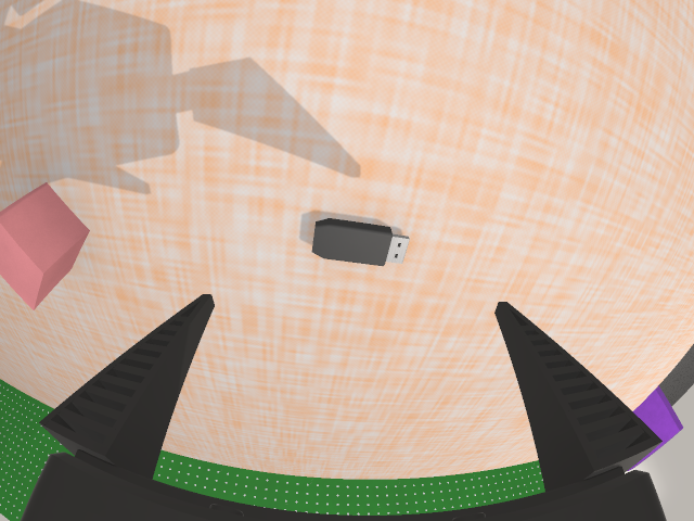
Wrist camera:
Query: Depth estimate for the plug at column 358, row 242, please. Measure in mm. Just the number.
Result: 145
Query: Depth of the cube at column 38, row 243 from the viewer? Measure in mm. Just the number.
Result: 110
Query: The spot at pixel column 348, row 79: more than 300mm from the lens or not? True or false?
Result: false
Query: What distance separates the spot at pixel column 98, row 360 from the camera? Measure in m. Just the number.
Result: 0.213
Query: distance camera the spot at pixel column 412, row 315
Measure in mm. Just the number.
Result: 181
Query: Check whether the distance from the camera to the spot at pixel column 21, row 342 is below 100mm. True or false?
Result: false
